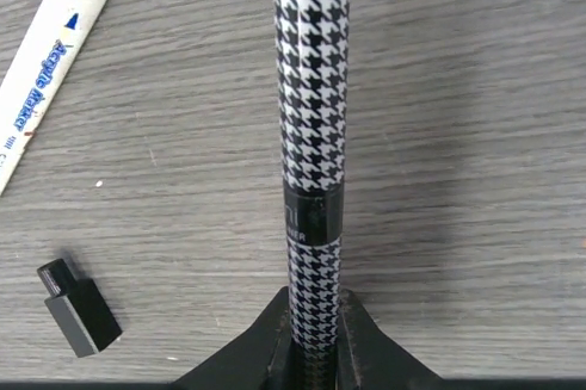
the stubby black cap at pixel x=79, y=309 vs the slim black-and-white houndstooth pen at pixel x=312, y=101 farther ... stubby black cap
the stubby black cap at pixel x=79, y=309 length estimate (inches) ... 1.3
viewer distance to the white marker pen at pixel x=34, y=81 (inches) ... 5.5
